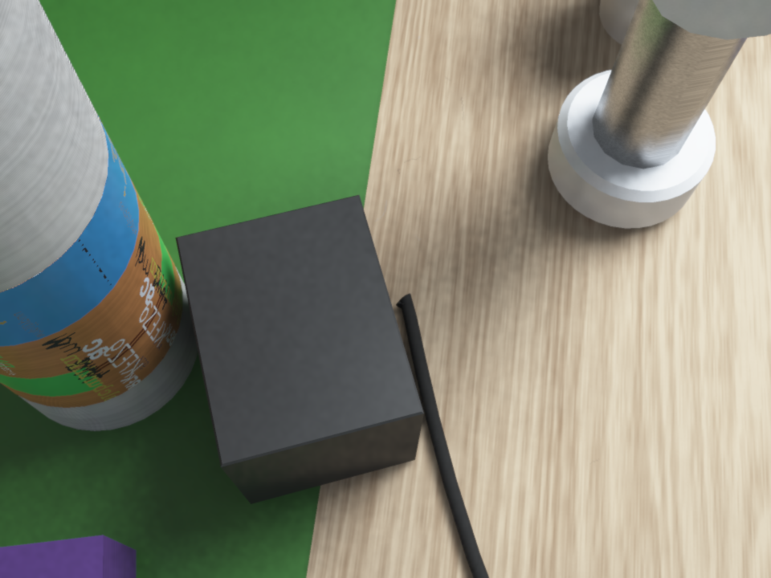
Operator: What's the camera depth reading for the box at <299, 349>? Give it in inches. Leave out the unit.
Robot: 13.0
Operator: In terms of distance to the camera, which is greater: the spot at <116, 177> or the spot at <450, 467>?
Robot: spot at <450, 467>
Operator: Would the spot at <134, 555> be more than 36 inches from the camera in this shot?
Robot: No
Operator: How far away from the viewer does the spot at <207, 282> sit? Give it in inches. Leave out the unit.
Robot: 13.4
